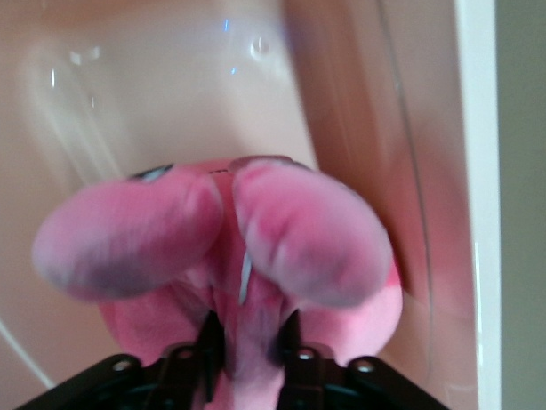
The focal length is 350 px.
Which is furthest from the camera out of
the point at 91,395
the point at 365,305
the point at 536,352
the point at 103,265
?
the point at 536,352

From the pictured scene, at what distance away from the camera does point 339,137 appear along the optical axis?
0.820 feet

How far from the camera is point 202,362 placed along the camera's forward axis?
11.6cm

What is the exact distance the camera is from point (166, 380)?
104 mm

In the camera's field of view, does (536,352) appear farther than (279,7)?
Yes

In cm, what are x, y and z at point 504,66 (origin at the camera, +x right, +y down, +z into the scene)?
(16.6, -9.9, 24.1)

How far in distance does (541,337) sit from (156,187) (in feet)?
1.393

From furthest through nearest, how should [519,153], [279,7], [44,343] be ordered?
[44,343]
[519,153]
[279,7]

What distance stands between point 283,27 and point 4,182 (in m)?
0.217

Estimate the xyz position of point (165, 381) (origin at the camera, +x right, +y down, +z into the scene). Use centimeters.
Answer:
(-3.2, 5.3, 10.4)

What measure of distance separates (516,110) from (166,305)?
27.8 centimetres

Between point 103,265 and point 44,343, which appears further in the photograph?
point 44,343

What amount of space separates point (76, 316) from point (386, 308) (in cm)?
25.5

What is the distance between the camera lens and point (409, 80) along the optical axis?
23.5 centimetres

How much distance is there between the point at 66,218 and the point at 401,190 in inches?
8.93

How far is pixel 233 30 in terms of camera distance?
21.7 cm

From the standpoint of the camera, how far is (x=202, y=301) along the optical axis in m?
0.152

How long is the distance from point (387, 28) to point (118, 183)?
191mm

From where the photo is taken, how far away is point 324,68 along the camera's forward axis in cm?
23.1

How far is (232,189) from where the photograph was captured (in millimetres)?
148

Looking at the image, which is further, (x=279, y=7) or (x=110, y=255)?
(x=279, y=7)

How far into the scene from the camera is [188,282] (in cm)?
15.1

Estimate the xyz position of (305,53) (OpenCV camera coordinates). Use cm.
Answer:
(2.1, -10.0, 22.6)
